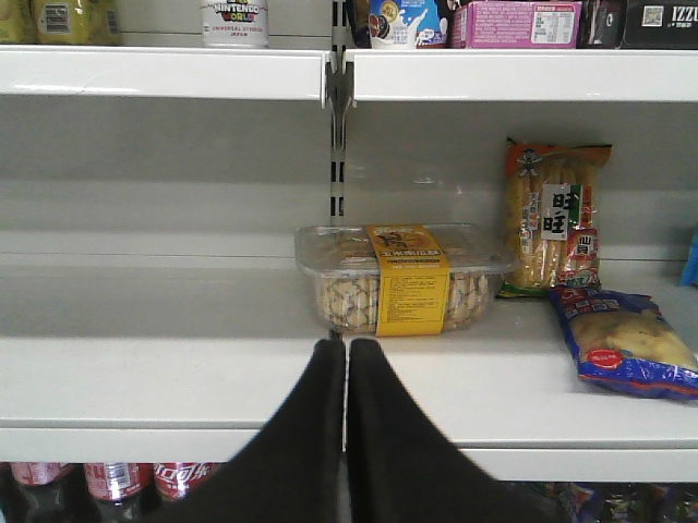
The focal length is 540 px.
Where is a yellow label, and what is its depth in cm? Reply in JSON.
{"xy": [412, 300], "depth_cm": 56.5}
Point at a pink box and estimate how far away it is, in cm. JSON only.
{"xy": [495, 24], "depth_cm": 41.3}
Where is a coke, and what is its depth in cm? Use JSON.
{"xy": [122, 490], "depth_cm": 64.3}
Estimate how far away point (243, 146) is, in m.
0.721
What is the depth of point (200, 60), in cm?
35.3
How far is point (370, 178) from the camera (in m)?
0.735
